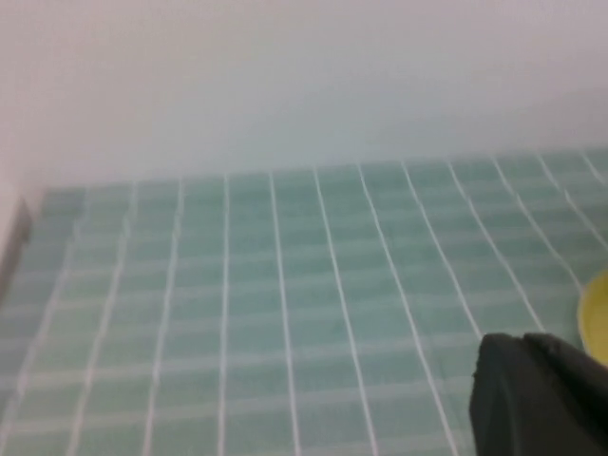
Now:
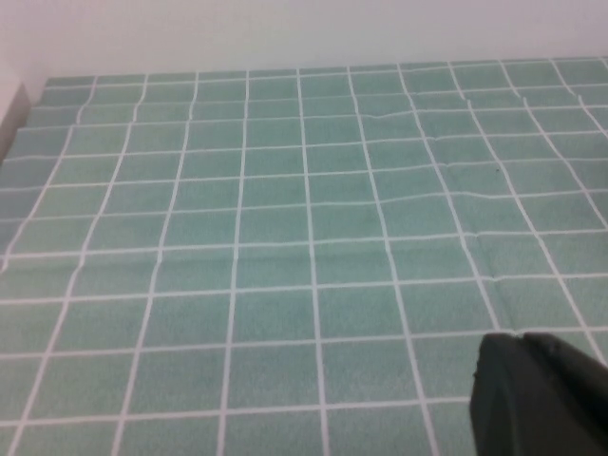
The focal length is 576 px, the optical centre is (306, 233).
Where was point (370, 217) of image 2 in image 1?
[339, 324]
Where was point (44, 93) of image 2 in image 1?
[41, 207]
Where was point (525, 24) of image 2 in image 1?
[468, 129]
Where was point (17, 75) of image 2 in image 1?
[16, 191]
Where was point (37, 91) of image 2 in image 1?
[36, 203]
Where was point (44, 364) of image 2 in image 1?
out of view
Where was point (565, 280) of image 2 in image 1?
hidden
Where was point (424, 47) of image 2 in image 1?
[381, 151]
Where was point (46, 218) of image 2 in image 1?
[52, 338]
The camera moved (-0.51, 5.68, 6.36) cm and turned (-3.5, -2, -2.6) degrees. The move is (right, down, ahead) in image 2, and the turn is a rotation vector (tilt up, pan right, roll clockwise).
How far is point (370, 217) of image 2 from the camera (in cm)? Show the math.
In image 1: (339, 324)
Lens distortion: small
With the camera's turn undone = (339, 324) rotated by (3.5, 2, 2.6) degrees = (356, 290)
Parallax in y = 290 − 217 = 73 px
Pixels from centre = 290 − 233 = 57 px
Depth = (focal length × move down − pixels from centre × move ahead) / parallax = (576 × 5.68 − 57 × 6.36) / 73 = (3271.68 − 362.52) / 73 = 2909.16 / 73 = 39.9 cm
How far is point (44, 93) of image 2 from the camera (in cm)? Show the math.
In image 1: (41, 207)
Lens distortion: small
With the camera's turn undone = (41, 207) rotated by (3.5, 2, 2.6) degrees = (66, 161)
Parallax in y = 161 − 93 = 68 px
Pixels from centre = 161 − 233 = -72 px
Depth = (focal length × move down − pixels from centre × move ahead) / parallax = (576 × 5.68 − (-72) × 6.36) / 68 = (3271.68 − (-457.92)) / 68 = 3729.6 / 68 = 54.8 cm
